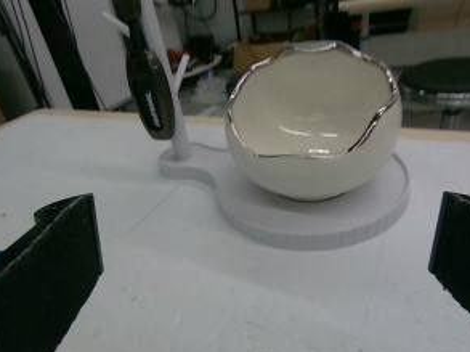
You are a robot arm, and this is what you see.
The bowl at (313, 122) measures 5 inches across.
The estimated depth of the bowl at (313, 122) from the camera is 13 inches.
